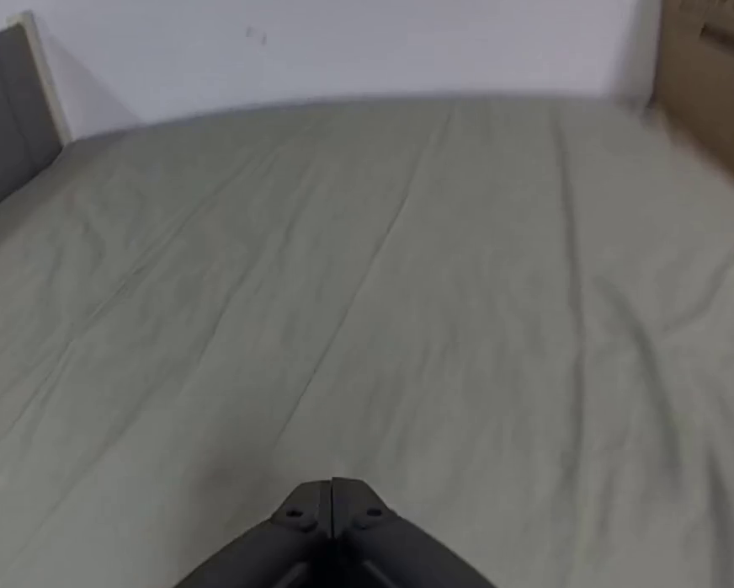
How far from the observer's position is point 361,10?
910 mm

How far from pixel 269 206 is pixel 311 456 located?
392mm

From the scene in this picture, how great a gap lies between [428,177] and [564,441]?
440 millimetres

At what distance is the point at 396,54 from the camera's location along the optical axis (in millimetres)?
969

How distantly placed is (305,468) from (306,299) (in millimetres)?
191

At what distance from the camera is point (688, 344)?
0.388m

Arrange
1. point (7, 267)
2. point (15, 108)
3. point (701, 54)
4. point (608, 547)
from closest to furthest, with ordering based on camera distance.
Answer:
1. point (608, 547)
2. point (7, 267)
3. point (701, 54)
4. point (15, 108)

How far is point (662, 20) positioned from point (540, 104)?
381 millimetres

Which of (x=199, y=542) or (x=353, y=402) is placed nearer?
(x=199, y=542)

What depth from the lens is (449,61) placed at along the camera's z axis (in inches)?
38.18

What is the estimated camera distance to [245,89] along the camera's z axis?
103.0 centimetres

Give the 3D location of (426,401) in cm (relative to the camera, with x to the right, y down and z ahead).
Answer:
(4.7, 8.4, 37.0)

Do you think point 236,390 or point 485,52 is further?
point 485,52

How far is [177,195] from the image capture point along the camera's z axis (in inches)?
27.67

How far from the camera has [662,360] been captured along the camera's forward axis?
0.378 metres

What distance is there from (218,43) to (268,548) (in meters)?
1.123

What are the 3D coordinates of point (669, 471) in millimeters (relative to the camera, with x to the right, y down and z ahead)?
(228, 131, 298)

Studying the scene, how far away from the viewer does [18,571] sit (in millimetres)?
251

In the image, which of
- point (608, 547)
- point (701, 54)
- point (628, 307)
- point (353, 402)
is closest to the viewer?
point (608, 547)

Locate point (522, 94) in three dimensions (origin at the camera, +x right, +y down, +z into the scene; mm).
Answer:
(352, -439, 974)

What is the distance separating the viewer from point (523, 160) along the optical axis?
70.0cm

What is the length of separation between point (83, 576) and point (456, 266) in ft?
1.454

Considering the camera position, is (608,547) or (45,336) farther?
(45,336)
